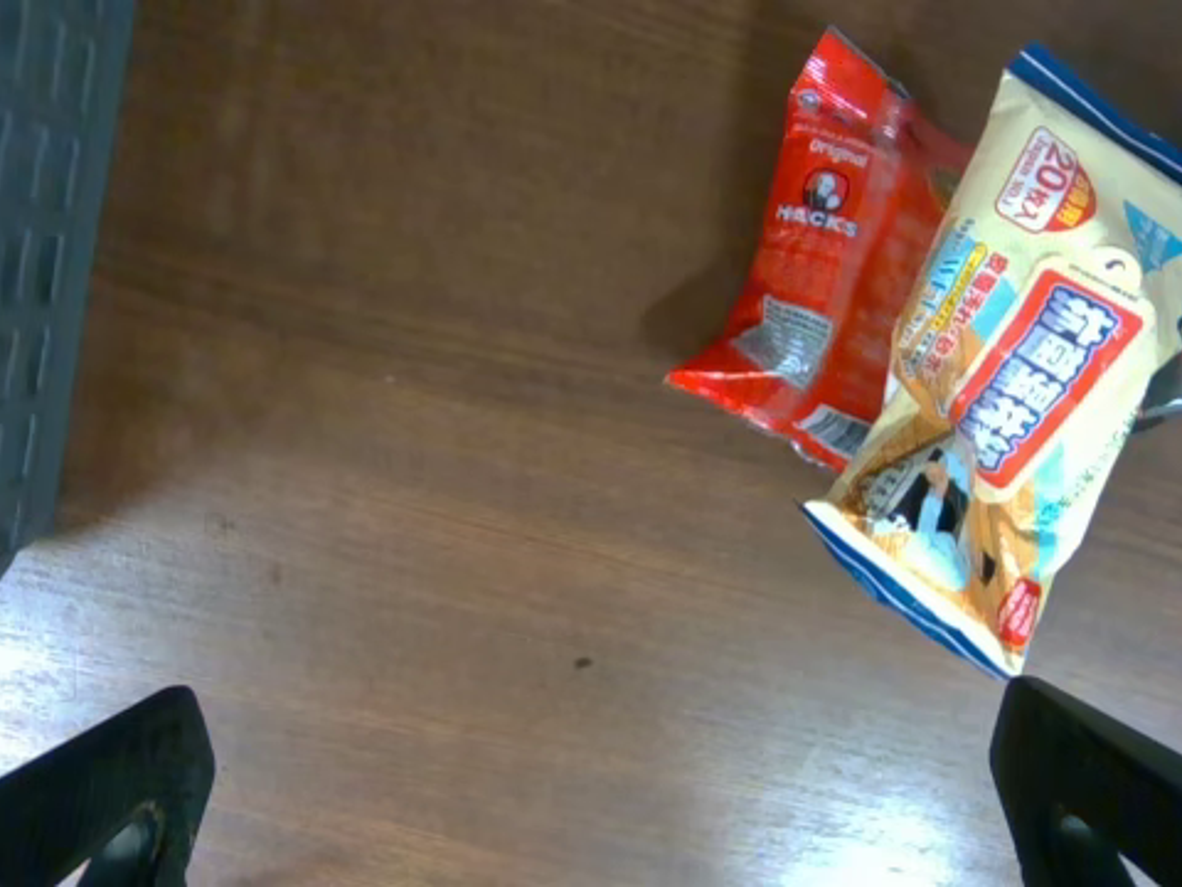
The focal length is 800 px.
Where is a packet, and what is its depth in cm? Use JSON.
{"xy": [1106, 245], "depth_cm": 30.1}
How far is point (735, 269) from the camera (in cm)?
36.6
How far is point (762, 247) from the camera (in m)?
0.339
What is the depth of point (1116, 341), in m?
0.305
